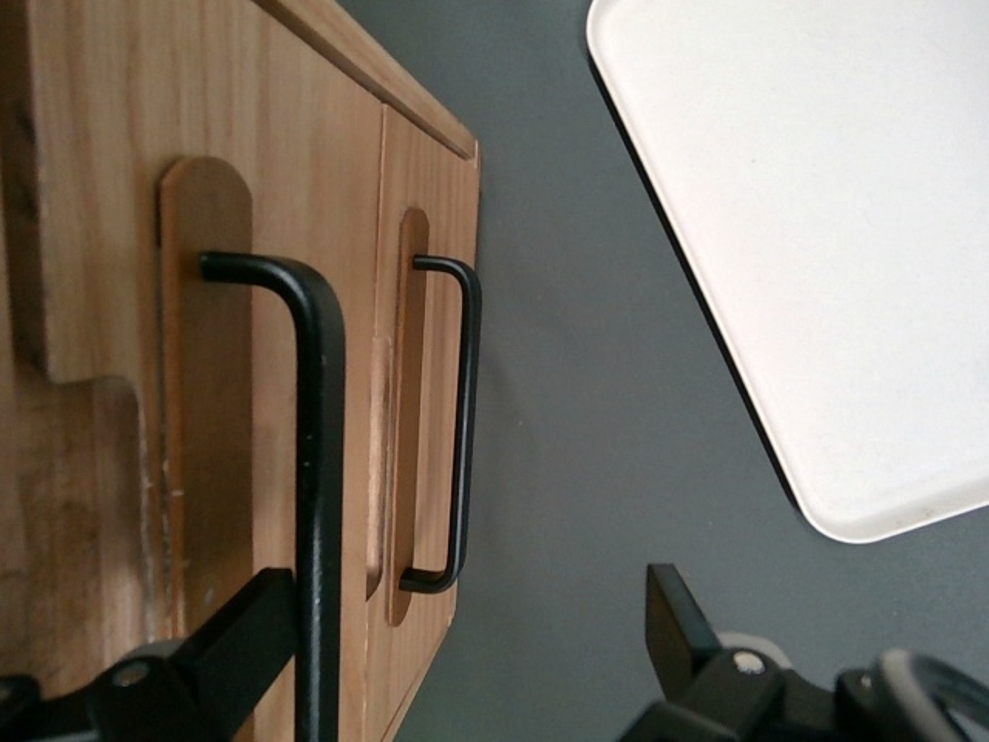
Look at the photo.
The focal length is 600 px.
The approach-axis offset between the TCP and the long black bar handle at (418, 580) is 14 centimetres.
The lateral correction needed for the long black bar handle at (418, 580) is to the left.
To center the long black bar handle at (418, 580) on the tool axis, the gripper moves 3 centimetres left and 7 centimetres down.
